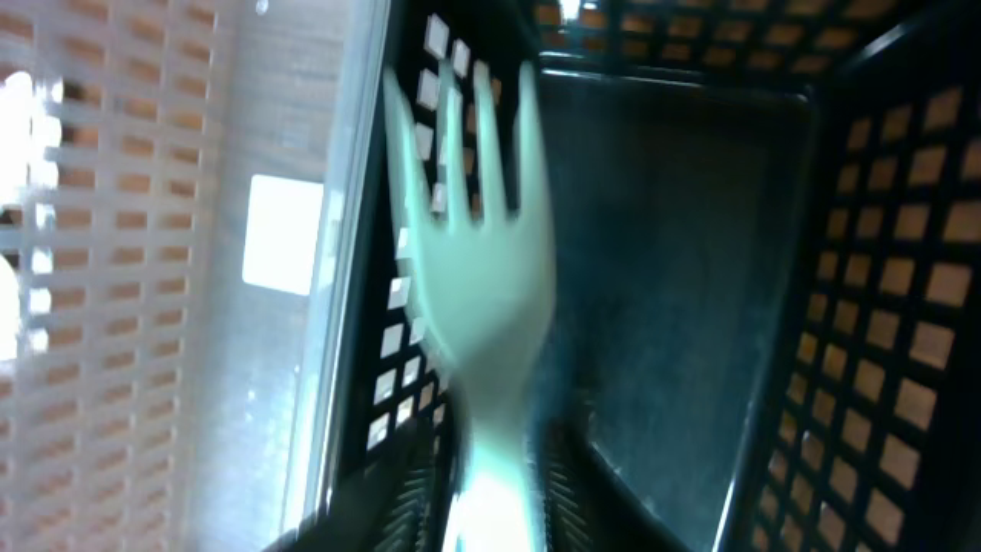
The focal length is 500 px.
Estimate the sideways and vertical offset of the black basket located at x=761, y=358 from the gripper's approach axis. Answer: 3.6 inches to the right, then 0.9 inches down.
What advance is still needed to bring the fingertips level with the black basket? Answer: 2.6 inches.
